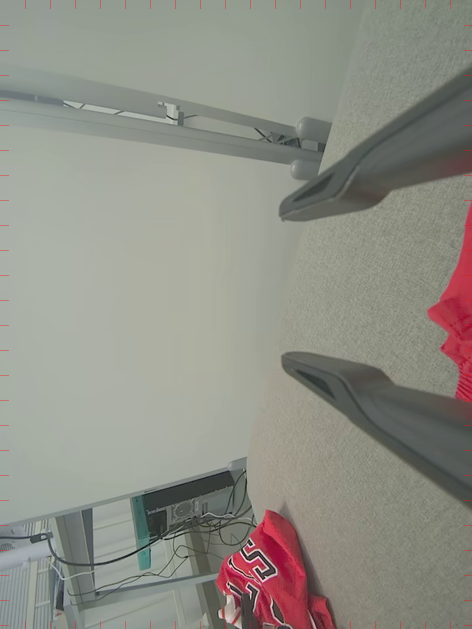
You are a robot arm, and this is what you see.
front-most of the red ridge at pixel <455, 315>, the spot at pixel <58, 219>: the red ridge at pixel <455, 315>
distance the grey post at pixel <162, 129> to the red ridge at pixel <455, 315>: 0.50 m
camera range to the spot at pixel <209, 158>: 0.54 m
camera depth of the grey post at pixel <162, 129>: 0.50 m
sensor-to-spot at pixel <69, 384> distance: 0.69 m
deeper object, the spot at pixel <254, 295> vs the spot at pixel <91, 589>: the spot at pixel <91, 589>
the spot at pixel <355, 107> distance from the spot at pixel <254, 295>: 0.48 m
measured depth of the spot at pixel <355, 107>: 0.30 m
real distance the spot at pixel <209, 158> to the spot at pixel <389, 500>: 0.53 m
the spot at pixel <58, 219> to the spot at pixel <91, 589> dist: 1.36 m
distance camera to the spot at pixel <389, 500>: 0.27 m
